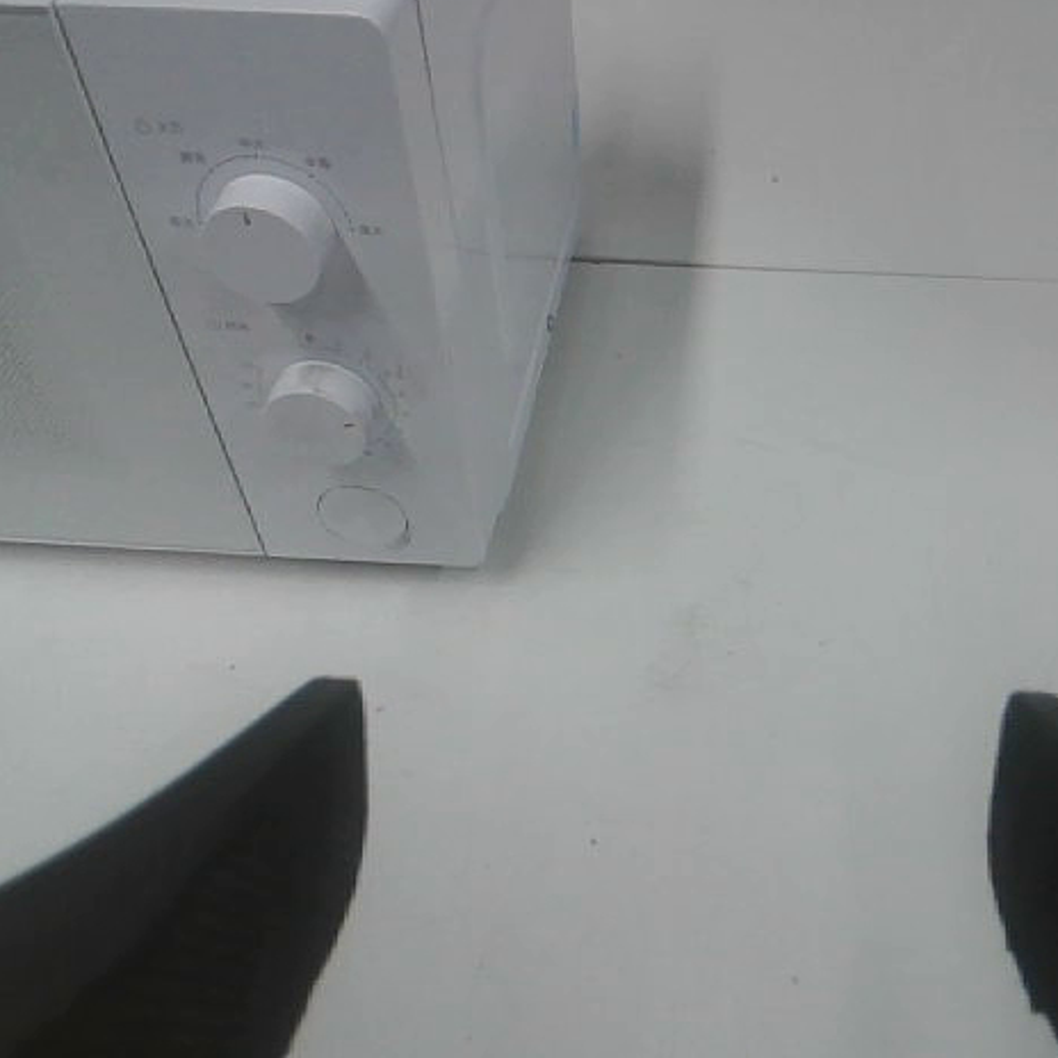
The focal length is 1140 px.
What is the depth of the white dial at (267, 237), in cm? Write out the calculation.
Physical span ≈ 4.0 cm
Edges: (240, 293), (295, 183)
Apparent span = √((295 - 240)² + (293 - 183)²) = 123 px
Depth = focal length × physical span / apparent span = 1140 × 4.0 / 123 = 37.1 cm
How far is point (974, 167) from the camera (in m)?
0.707
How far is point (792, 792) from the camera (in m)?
0.414
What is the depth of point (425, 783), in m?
0.418
